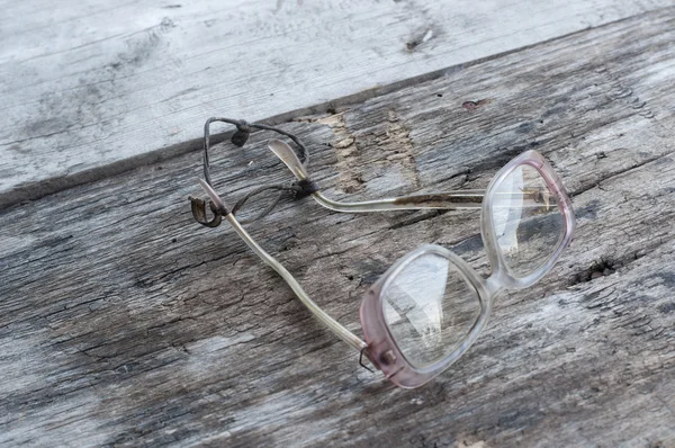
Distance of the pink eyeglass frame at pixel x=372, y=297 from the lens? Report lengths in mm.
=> Approx. 502 millimetres
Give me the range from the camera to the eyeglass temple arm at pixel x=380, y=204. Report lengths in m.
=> Approx. 0.592 metres
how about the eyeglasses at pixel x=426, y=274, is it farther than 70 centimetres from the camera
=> No
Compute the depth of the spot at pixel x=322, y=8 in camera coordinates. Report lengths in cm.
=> Approx. 72.9 centimetres
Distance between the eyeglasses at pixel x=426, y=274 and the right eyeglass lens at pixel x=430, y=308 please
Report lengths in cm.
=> Approx. 1.9 centimetres
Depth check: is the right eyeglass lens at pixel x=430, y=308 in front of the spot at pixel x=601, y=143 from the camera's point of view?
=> Yes
